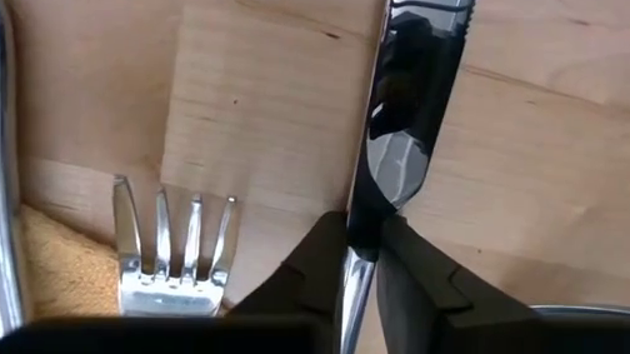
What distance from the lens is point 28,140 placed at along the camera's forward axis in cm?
8.4

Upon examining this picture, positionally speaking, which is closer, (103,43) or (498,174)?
(103,43)

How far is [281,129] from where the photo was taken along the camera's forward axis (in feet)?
0.28

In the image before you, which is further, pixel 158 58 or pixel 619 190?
pixel 619 190

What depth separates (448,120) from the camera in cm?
8.9

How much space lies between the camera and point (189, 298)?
0.11 m

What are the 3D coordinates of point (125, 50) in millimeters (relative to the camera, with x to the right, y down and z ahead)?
(-36, -24, 76)

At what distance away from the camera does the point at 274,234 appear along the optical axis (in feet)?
0.33

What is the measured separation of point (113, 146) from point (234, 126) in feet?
0.09

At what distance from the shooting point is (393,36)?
0.256 feet

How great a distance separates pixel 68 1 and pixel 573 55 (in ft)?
0.33

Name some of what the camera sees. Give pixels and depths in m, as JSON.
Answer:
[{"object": "knife", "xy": [405, 86], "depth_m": 0.083}]

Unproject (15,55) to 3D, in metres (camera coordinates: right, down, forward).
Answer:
(-0.056, -0.023, 0.076)

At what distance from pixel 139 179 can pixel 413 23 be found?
0.07 m

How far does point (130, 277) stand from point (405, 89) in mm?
79

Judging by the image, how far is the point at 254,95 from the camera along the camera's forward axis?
83 millimetres

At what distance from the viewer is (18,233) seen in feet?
0.30
